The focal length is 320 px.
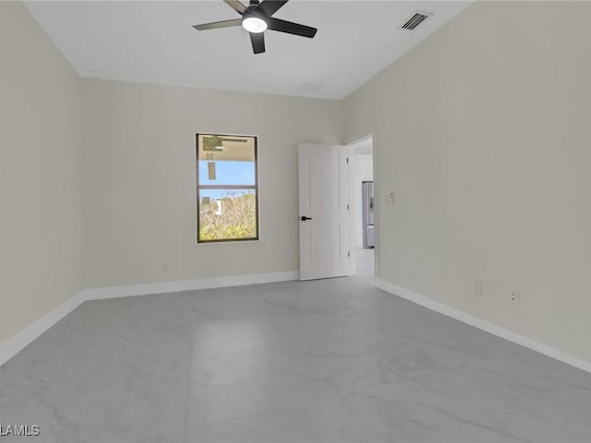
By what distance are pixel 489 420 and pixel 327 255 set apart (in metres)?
3.56

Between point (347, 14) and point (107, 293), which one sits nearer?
point (347, 14)

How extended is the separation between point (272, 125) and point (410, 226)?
2.57 m

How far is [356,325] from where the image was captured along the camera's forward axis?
299 centimetres

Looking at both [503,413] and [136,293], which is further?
[136,293]

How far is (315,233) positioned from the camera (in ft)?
16.4

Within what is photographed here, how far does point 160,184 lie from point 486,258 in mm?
3955

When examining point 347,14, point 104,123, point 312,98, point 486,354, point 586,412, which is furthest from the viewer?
point 312,98

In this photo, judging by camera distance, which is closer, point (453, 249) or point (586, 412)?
point (586, 412)

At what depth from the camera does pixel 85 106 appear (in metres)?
4.17

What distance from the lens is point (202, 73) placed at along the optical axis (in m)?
4.14

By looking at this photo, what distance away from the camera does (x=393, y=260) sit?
13.3 feet

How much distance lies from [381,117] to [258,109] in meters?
1.84

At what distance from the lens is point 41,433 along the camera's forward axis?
159 cm

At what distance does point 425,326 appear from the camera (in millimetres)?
2922

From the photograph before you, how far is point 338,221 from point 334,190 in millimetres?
497

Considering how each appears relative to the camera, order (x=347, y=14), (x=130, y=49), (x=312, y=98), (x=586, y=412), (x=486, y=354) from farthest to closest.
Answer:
(x=312, y=98)
(x=130, y=49)
(x=347, y=14)
(x=486, y=354)
(x=586, y=412)

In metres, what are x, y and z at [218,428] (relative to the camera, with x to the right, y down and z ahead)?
(-0.37, 1.01, 1.58)

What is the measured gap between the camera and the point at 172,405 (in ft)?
5.89

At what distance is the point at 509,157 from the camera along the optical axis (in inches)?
100.0

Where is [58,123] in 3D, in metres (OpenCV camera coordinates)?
(-2.51, -1.04, 3.48)

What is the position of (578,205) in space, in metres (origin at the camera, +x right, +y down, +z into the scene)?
(1.84, -0.10, 2.09)

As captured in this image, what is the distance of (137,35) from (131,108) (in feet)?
4.22
